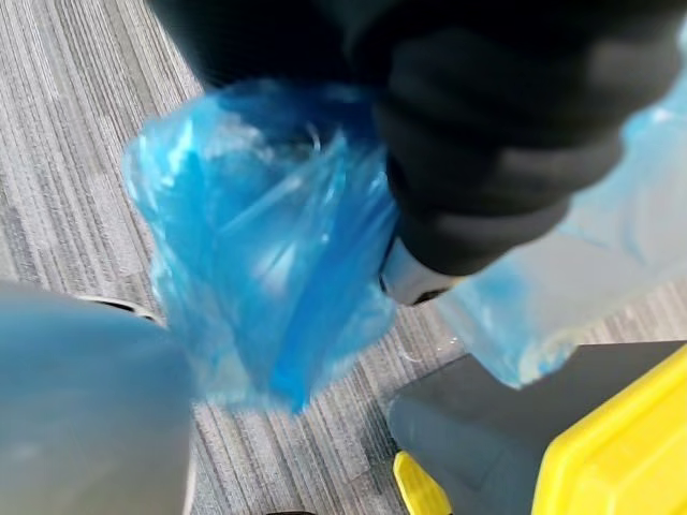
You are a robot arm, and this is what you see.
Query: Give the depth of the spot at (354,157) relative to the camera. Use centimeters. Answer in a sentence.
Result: The distance from the camera to the spot at (354,157) is 8.8 centimeters.
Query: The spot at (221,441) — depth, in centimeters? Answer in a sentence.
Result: The spot at (221,441) appears at a camera distance of 49.1 centimeters.
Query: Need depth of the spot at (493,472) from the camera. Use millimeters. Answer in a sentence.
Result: The spot at (493,472) is at a depth of 291 millimeters.
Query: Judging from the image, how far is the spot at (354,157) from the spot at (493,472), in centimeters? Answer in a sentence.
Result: Going straight from the spot at (354,157) to the spot at (493,472) covers 32.0 centimeters.
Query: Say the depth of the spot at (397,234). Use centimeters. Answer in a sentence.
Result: Seen from the camera, the spot at (397,234) lies at a depth of 8.7 centimeters.
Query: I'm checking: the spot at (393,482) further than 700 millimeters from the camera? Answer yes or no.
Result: No.
